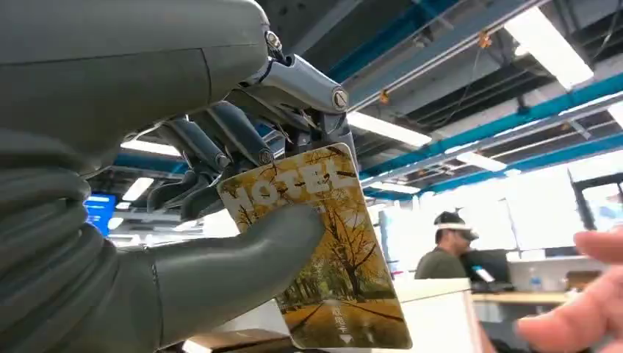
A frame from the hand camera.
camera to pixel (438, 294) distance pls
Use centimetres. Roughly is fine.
44

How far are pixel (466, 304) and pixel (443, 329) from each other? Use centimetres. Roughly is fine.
7

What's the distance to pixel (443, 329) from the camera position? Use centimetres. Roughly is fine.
43

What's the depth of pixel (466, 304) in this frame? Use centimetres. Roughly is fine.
47

